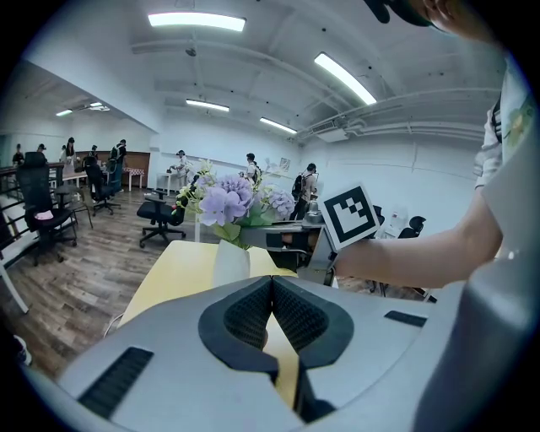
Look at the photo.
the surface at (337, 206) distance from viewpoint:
13.8 cm.
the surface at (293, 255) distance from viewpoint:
19.8 cm.
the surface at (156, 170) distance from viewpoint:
395.0 cm.
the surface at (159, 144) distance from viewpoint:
368.9 cm.
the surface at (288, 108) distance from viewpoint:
355.7 cm.
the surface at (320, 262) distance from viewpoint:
14.9 cm.
